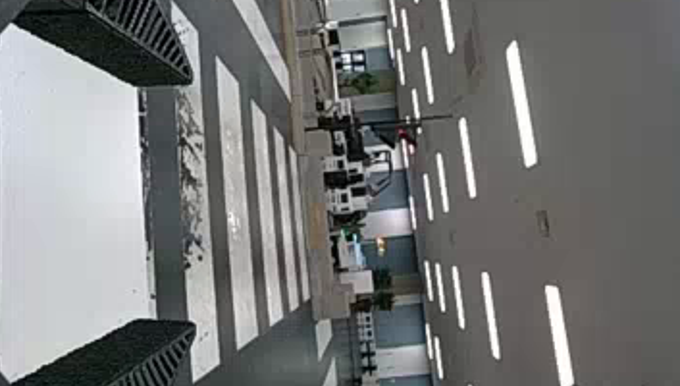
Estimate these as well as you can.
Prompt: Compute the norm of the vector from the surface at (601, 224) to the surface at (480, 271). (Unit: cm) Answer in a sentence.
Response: Between the surface at (601, 224) and the surface at (480, 271), the distance is 373 cm.

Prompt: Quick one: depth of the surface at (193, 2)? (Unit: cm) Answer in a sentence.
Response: The camera sees the surface at (193, 2) at a depth of 296 cm.

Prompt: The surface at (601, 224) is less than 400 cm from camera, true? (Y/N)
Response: Y

